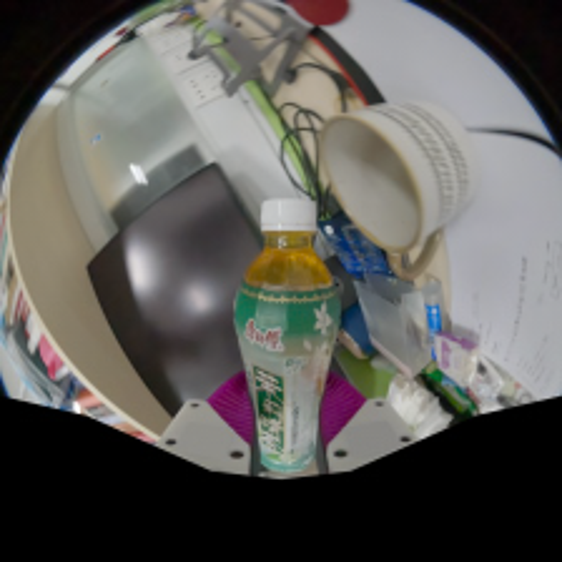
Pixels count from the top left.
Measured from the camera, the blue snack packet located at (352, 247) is 0.30 m away.
